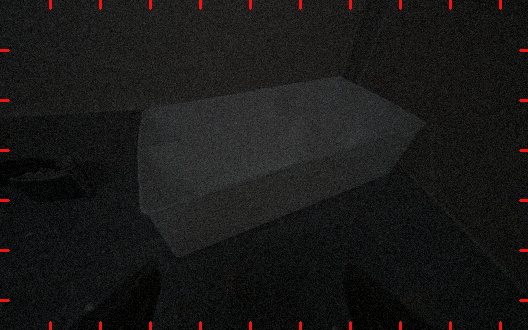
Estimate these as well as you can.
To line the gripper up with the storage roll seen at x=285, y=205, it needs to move 3.0 cm right.
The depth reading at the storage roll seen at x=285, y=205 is 20.8 cm.
